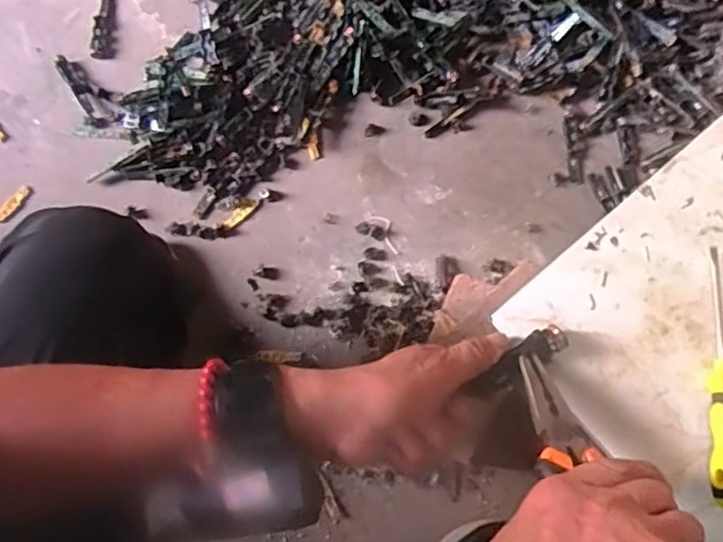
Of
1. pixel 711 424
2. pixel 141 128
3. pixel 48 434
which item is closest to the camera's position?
pixel 48 434

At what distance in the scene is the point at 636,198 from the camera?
42.7 cm

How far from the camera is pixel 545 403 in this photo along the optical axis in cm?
36.8

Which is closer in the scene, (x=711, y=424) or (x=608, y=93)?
(x=711, y=424)

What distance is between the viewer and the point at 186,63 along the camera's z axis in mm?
909

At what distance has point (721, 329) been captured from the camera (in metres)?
0.405

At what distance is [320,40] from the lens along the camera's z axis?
89.7 cm

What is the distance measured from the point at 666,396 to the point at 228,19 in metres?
0.779

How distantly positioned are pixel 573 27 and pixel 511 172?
20.9cm

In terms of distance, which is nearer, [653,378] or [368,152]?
[653,378]

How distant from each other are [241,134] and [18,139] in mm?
309

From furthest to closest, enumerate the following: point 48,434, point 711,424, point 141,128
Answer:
1. point 141,128
2. point 711,424
3. point 48,434

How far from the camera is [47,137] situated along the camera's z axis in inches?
35.48

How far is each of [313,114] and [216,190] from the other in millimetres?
171

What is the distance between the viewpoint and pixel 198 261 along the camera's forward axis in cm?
85.7

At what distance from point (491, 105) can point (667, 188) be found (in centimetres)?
51.9

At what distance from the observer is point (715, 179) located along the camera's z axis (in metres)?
0.429

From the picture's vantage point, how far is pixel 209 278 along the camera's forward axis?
851 millimetres

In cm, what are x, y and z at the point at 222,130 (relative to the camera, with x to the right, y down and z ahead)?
(-19.0, -19.2, 88.9)

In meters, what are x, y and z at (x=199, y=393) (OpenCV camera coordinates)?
(-0.087, 0.066, 0.351)

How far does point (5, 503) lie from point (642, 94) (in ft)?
2.901

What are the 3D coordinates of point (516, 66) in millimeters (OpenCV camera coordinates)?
(220, -290, 917)
